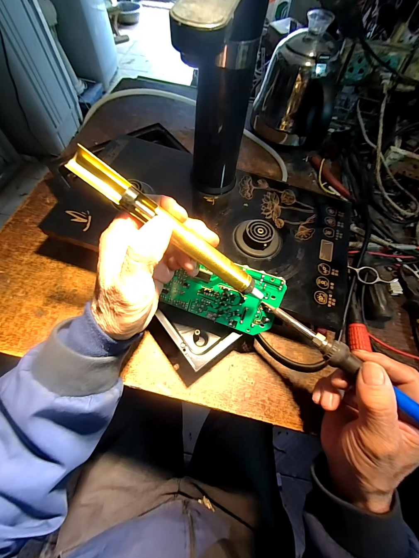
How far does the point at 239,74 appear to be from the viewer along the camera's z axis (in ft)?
0.75

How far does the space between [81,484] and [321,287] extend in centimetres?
53.9

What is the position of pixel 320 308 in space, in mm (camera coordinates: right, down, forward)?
(124, 33, 272)

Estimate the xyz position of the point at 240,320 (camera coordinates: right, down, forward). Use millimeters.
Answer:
(33, 44, 259)

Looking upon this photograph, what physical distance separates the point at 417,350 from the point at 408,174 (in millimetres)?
319

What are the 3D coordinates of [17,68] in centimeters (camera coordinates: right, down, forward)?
(-88.5, -97.3, 112.5)

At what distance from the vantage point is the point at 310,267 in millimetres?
296

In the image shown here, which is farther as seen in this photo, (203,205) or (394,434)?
(203,205)

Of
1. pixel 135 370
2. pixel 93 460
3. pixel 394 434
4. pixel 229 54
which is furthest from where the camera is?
pixel 93 460

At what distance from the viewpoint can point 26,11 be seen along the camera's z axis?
1158mm

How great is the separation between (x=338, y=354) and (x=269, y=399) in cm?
10.3

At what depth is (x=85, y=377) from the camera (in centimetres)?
20.6

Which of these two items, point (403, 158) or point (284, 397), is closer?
point (284, 397)

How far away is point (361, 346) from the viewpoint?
283mm

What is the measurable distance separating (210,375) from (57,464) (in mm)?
159

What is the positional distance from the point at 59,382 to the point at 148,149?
0.34 metres

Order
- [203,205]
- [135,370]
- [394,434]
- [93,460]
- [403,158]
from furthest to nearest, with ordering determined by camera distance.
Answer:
[93,460], [403,158], [203,205], [135,370], [394,434]

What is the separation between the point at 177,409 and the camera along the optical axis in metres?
0.55

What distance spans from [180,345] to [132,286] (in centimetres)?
10.6

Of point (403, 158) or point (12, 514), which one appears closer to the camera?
point (12, 514)

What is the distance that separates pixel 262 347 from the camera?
0.969 ft

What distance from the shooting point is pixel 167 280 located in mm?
255

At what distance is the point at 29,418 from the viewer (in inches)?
7.47
